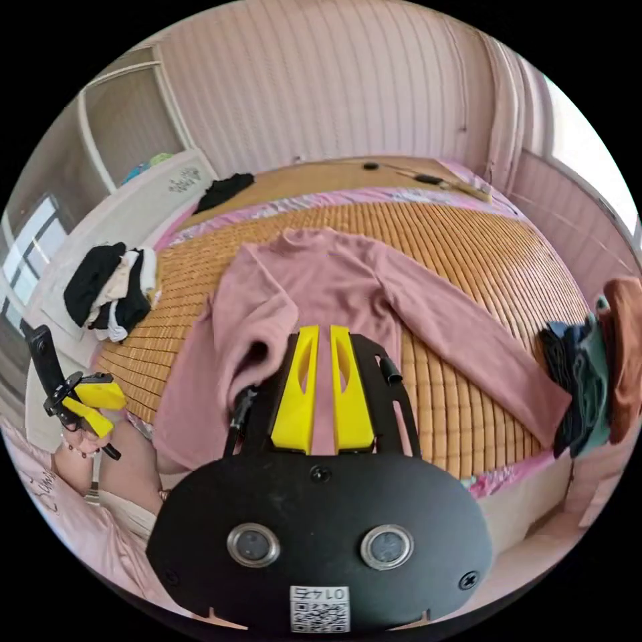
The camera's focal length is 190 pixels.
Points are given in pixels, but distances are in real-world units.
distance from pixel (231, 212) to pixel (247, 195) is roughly 26.9 centimetres
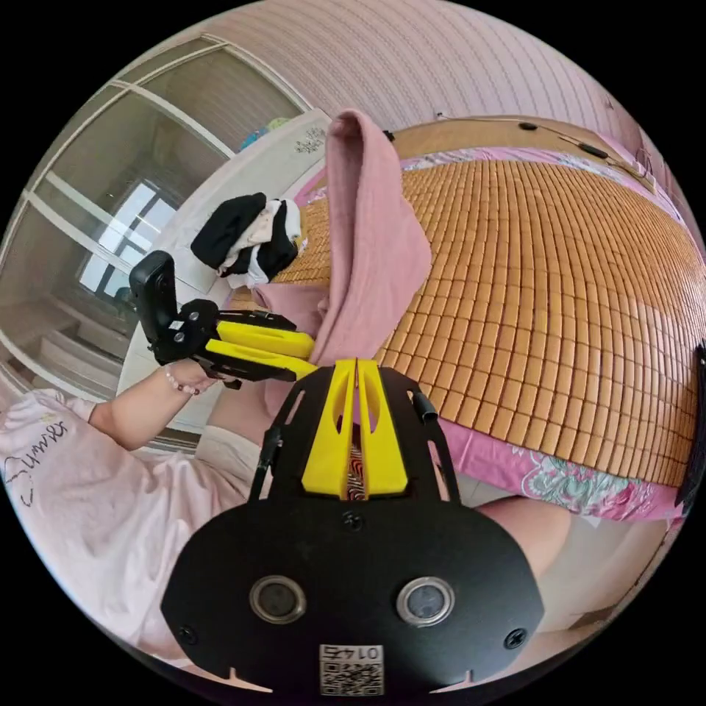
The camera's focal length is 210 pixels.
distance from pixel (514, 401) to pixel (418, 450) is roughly 25.3 centimetres
